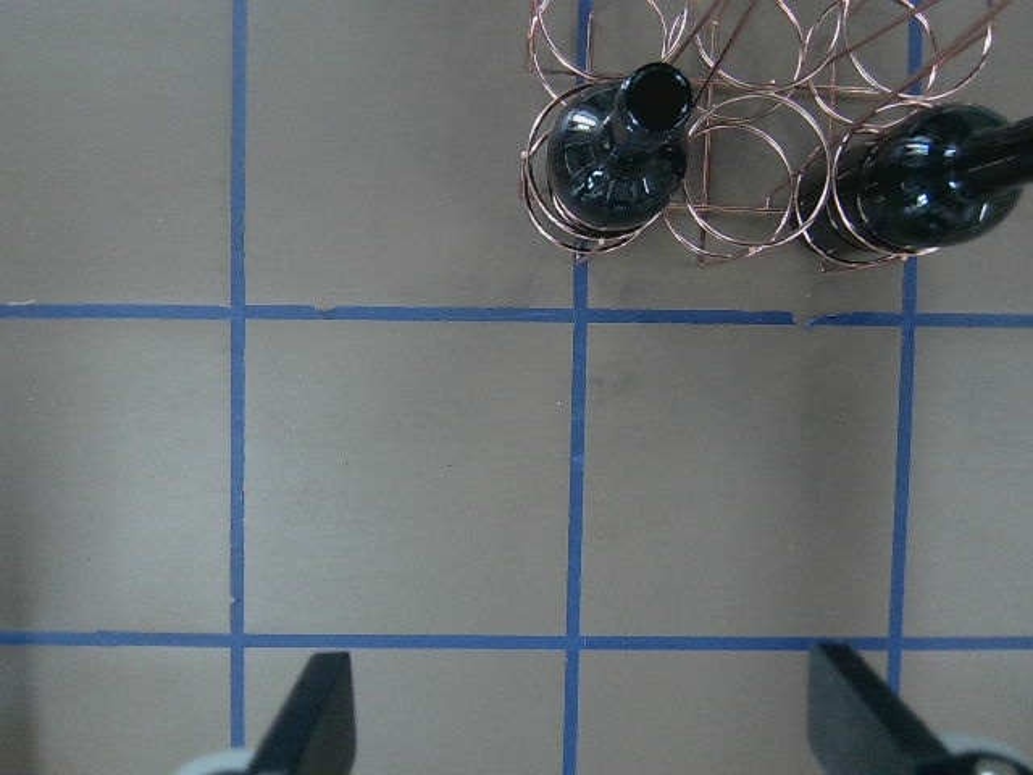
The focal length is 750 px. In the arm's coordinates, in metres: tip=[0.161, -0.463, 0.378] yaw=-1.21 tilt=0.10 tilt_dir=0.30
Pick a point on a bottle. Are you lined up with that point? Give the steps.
Bottle: pixel (618, 144)
Spot straight below the gripper: (536, 470)
Offset right in the image ≈ 0.034 m
Offset up in the image ≈ 0.163 m
Image right, in the arm's axes = (cos(yaw), sin(yaw)) = (cos(-1.21), sin(-1.21)) = (0.353, -0.936)
Image up, in the arm's axes = (-sin(yaw), cos(yaw)) = (0.936, 0.353)
Move = offset right * image right + offset up * image up = 0.034 * (0.353, -0.936) + 0.163 * (0.936, 0.353) = (0.165, 0.026) m
Goal = tip + move = (0.161, -0.463) + (0.165, 0.026) = (0.326, -0.437) m
Distance to move = sqrt(0.165^2 + 0.026^2) = 0.167 m
Lined up (within 0.02 m)? 0.167 >= 0.02, so no
